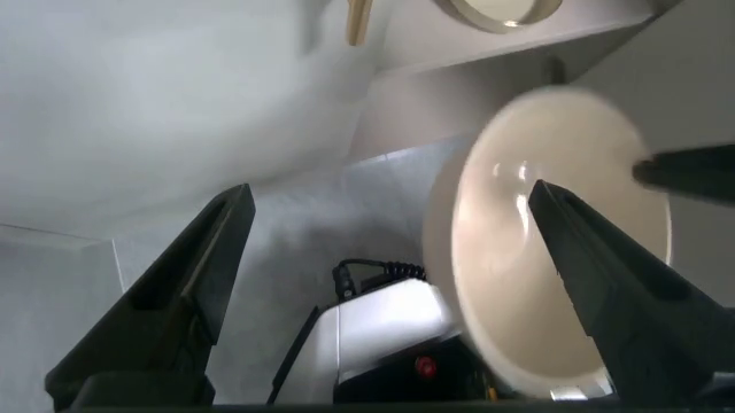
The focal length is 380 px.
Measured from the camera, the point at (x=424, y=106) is 67 centimeters away.
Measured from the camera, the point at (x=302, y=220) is 73 centimeters away.
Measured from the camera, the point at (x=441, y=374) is 53 centimeters away.
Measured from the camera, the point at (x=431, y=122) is 67 centimeters away.
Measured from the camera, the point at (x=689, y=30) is 40 centimeters away.
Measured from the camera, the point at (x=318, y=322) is 51 centimeters away.
